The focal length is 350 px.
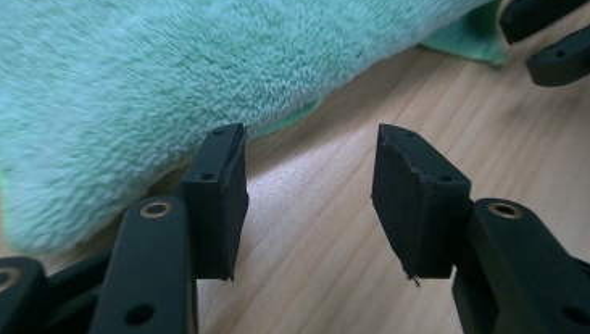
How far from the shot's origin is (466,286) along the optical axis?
0.075 meters

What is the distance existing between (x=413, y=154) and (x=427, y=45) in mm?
124

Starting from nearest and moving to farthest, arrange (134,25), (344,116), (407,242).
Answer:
1. (407,242)
2. (134,25)
3. (344,116)

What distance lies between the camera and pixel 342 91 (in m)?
0.169

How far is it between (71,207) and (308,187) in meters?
0.084

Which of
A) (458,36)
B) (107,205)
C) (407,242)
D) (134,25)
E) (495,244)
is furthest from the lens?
(458,36)

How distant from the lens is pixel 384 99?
0.560ft

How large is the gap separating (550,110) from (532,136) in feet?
0.075

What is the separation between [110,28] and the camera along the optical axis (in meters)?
0.137

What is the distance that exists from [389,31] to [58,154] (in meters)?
0.138

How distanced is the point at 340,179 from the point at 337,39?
0.059 meters

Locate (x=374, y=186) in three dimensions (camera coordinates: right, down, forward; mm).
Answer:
(24, 6, 107)

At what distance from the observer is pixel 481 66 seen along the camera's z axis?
0.189 meters

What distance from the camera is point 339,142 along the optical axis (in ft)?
0.514

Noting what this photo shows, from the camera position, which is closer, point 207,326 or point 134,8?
point 207,326

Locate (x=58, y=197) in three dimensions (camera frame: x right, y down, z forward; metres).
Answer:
(-0.070, 0.009, 0.102)

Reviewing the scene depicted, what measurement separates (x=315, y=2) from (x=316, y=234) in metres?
0.098

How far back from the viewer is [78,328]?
2.45 inches

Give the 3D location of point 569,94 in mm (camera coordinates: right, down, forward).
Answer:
(149, -39, 190)

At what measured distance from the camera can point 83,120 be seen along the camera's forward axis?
0.113 meters

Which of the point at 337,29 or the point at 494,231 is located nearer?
the point at 494,231

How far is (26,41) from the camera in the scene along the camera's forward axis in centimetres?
13.9
